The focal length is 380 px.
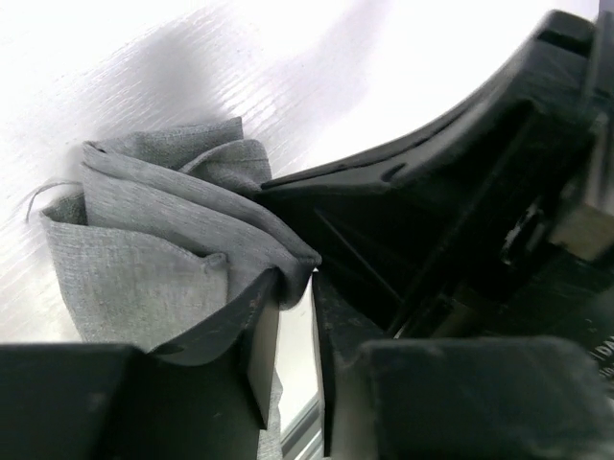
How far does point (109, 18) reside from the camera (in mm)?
144

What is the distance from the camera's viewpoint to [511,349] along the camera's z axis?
0.109 feet

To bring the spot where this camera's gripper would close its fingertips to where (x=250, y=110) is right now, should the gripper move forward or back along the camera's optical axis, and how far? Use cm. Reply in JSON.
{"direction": "forward", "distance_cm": 4.1}

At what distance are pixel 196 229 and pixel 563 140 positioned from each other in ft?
0.40

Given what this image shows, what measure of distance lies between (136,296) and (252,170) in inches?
2.92

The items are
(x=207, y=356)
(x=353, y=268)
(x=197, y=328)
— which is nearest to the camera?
(x=207, y=356)

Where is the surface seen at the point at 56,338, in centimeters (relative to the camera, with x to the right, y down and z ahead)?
(-11.4, 4.7, 16.8)

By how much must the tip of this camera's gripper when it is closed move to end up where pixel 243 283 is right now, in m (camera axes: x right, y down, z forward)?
(-0.021, 0.003, 0.005)

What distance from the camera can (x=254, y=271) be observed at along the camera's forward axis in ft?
0.49

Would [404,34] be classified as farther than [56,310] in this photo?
Yes

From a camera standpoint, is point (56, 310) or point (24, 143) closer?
point (24, 143)

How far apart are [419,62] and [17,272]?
0.843 feet

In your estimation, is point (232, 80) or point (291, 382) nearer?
point (232, 80)

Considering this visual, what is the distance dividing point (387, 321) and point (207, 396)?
0.306ft

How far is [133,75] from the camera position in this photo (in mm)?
155

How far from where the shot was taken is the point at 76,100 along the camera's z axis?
0.14 meters

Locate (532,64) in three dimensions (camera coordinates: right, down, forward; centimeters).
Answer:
(4.1, -3.2, 6.9)

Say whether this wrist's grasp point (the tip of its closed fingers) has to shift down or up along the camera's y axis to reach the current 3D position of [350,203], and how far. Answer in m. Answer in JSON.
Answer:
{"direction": "up", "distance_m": 0.027}

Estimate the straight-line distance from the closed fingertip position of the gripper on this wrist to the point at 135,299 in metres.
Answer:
0.07

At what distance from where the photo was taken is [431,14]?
0.25 meters

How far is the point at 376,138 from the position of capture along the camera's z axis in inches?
9.88

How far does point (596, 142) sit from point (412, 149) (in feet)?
0.18

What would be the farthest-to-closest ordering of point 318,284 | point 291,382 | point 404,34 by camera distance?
point 291,382 > point 404,34 > point 318,284

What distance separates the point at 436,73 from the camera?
0.27 m

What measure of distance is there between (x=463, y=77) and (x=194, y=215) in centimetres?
24.8

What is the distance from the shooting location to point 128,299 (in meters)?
0.16

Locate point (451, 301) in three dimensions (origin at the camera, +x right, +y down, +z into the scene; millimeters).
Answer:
(37, 17, 98)
